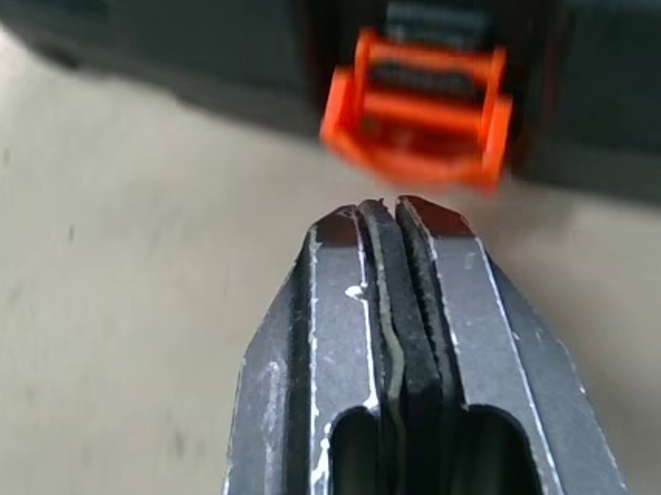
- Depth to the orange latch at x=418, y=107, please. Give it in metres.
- 0.093 m
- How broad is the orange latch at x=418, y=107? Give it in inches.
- 1.0 in
